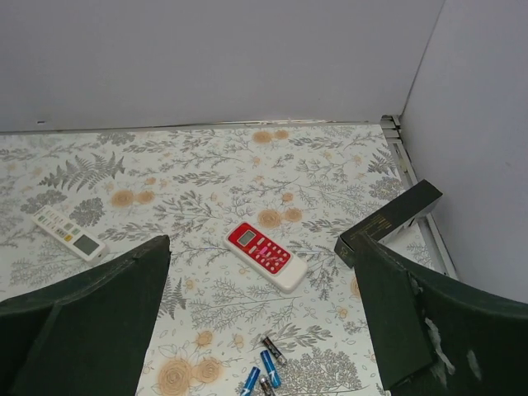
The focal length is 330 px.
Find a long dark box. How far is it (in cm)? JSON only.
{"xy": [388, 221], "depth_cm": 47.7}
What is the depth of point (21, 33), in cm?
55.3
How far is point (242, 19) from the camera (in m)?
0.548
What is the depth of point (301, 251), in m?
0.502
